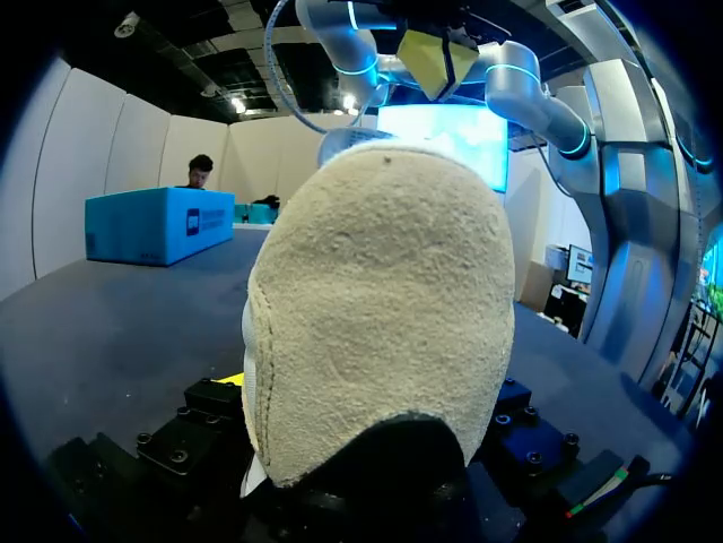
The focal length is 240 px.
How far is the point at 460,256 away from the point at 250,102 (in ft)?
18.716

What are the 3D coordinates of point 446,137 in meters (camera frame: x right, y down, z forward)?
(0.634, -1.014, 1.445)

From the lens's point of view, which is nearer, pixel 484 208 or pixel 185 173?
pixel 484 208

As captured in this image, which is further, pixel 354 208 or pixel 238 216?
pixel 238 216

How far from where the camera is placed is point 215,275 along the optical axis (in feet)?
1.063

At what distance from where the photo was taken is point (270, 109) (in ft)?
12.740

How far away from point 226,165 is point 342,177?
116.93 inches

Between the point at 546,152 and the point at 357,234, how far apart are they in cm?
399.5

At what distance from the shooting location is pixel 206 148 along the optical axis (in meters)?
2.023

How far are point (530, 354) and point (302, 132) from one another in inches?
100.53

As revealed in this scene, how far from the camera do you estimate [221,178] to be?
2283mm

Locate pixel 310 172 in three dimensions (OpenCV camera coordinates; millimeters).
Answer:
(-486, -1022, 2154)

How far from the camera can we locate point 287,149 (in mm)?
2131

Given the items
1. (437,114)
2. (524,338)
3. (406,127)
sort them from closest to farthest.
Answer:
1. (524,338)
2. (437,114)
3. (406,127)

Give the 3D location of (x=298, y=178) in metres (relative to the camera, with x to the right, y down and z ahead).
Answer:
(-0.604, -0.979, 2.179)

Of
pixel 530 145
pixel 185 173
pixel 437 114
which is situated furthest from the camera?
pixel 530 145

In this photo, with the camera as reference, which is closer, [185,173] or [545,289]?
[185,173]

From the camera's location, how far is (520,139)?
2.449 m

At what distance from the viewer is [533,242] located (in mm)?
2408

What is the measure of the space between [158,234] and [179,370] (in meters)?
0.318

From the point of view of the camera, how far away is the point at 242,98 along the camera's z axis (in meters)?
3.577

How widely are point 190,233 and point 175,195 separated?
0.101 m

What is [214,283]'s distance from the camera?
0.293 metres
